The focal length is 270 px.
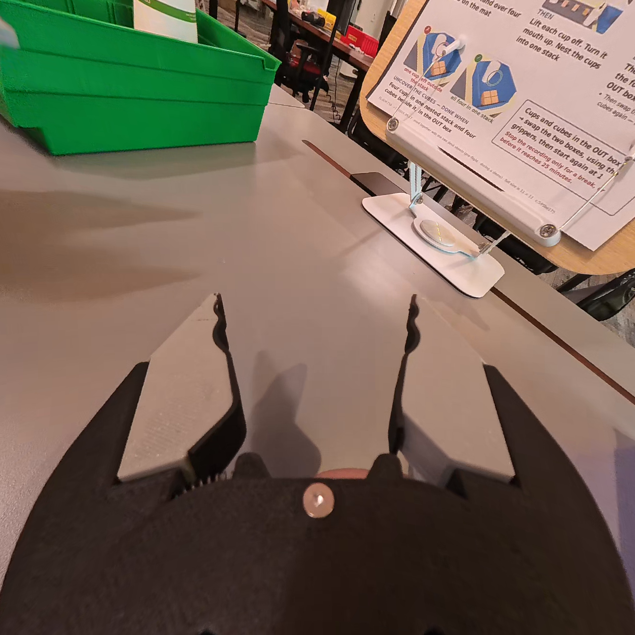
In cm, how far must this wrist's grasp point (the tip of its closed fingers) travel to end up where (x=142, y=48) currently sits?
28.2

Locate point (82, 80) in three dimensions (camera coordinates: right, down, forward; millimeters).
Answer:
(-194, -196, 220)

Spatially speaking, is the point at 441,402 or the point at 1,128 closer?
the point at 441,402

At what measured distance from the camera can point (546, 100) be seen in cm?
24.3

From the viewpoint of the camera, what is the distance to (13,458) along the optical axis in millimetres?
119

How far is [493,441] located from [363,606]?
1.80 inches

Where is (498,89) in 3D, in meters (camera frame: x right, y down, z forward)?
(0.175, -0.221, 0.257)

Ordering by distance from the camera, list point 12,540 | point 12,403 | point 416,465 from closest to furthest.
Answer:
point 416,465, point 12,540, point 12,403

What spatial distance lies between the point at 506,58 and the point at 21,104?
1.362 ft

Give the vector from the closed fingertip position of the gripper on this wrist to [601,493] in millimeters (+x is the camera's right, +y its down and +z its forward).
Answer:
(238, 161, 70)

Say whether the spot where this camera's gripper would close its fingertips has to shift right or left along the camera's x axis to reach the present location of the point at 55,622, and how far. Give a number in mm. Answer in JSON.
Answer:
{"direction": "left", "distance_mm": 38}

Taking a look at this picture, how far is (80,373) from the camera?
14.8 cm

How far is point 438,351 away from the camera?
92mm

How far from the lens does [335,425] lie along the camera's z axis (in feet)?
0.589

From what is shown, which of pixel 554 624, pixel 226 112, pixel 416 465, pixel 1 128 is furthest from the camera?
pixel 226 112

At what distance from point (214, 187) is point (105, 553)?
1.090 feet

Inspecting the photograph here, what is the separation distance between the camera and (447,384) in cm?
7.9

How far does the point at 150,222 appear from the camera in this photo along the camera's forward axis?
0.774 feet

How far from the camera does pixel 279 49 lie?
7.329 ft

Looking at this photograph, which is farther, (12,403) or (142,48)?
(142,48)

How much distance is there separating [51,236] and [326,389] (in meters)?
0.229

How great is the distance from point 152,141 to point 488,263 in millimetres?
493

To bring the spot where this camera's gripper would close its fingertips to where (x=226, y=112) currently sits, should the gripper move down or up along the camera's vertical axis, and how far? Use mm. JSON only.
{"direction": "up", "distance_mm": 250}

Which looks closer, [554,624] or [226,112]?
[554,624]

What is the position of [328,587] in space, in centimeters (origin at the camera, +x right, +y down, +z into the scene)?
(0.2, 4.0, 4.0)

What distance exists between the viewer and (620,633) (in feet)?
0.128

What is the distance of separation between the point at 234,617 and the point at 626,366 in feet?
1.873
